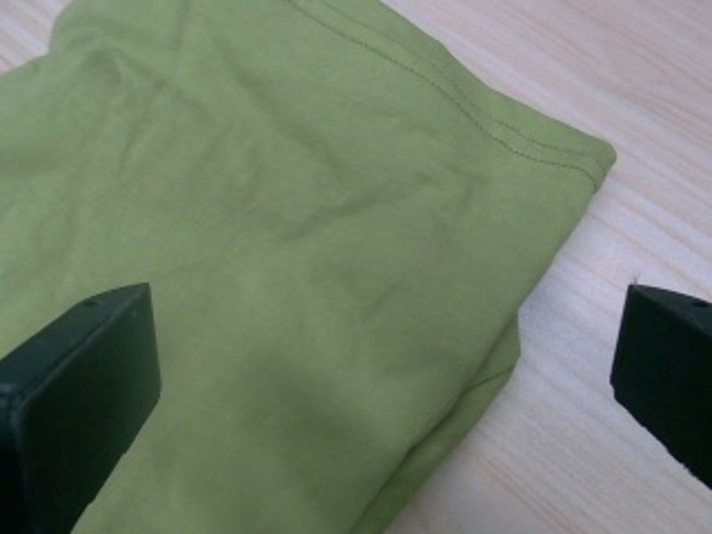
Of the two, the point at <25, 38> and the point at <604, 345>, the one nearest the camera is the point at <604, 345>.
From where the picture was taken, the point at <212, 374> is about 13.0cm away.
Seen from the camera, the point at <575, 283> lies at a depth of 16.4cm.
The distance of the point at <212, 374> from the point at <604, 345> is about 12.2cm.
